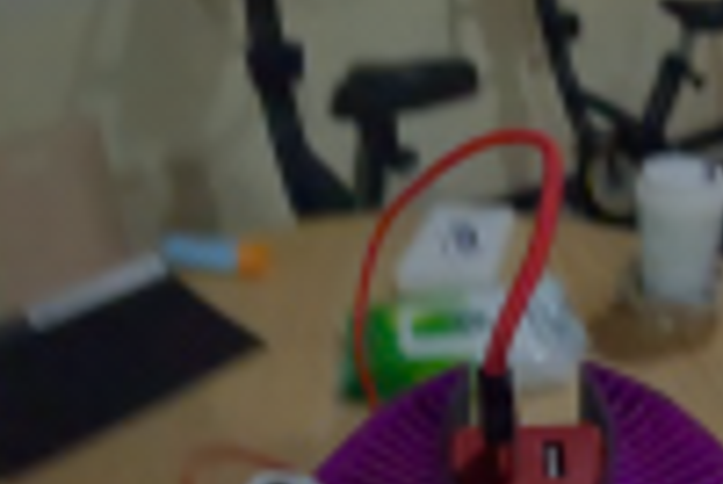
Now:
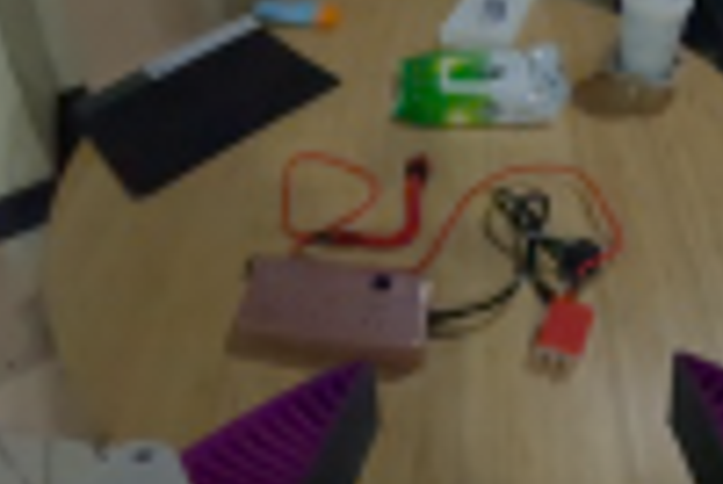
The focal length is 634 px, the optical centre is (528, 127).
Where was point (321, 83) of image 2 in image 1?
[242, 344]
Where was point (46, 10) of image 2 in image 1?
out of view
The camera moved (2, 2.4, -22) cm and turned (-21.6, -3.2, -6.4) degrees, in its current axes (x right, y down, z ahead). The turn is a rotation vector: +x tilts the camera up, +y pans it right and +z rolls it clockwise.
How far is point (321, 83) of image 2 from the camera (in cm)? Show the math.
Same point in image 1: (242, 344)
Lens distortion: too large to triangulate
Depth by eye ≈ 80.4 cm
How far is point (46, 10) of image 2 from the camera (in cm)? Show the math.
Same point in image 1: out of view, so can't triangulate
Depth by eye ≈ 166.5 cm
